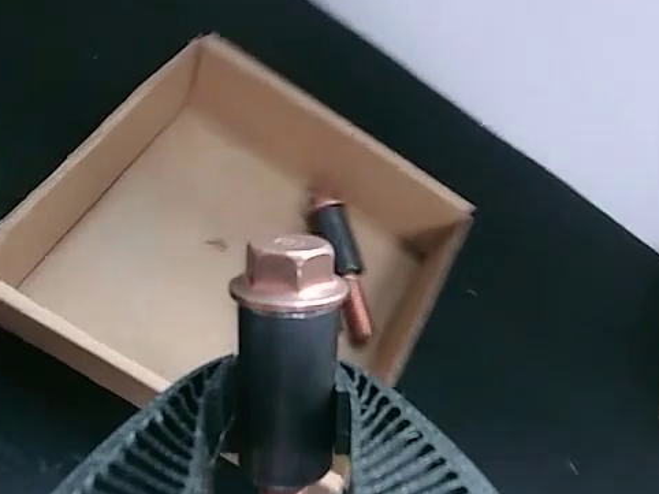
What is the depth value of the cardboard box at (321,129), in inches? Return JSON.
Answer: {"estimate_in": 12.6}
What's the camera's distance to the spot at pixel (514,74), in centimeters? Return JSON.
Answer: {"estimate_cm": 37.5}
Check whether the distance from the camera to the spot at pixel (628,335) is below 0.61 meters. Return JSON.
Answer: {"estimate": true}
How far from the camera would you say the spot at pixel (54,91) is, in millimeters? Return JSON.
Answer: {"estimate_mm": 314}
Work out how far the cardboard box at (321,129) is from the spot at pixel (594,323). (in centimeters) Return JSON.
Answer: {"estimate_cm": 19.7}
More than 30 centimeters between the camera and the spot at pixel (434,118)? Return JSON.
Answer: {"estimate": true}
